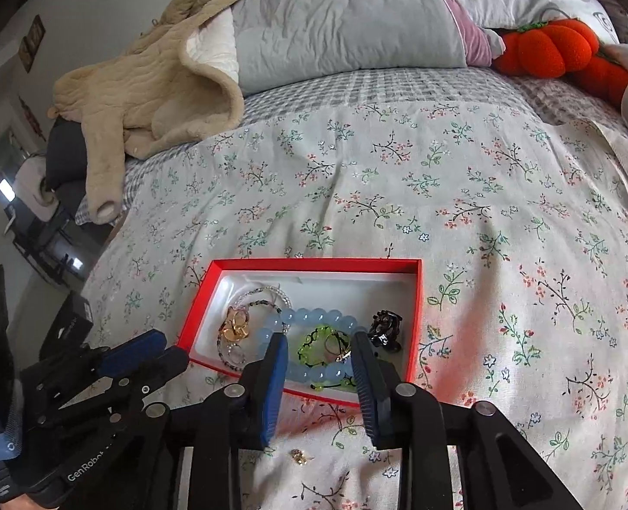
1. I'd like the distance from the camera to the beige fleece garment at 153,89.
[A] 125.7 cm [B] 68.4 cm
[B] 68.4 cm
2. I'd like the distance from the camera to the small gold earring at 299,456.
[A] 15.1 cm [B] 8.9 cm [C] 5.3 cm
[A] 15.1 cm
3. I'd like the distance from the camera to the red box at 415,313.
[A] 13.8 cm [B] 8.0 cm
[A] 13.8 cm
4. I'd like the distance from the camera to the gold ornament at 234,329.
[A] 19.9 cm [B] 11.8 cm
[A] 19.9 cm
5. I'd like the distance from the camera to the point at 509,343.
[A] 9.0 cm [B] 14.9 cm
[B] 14.9 cm
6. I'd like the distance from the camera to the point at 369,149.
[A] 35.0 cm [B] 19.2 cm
[A] 35.0 cm
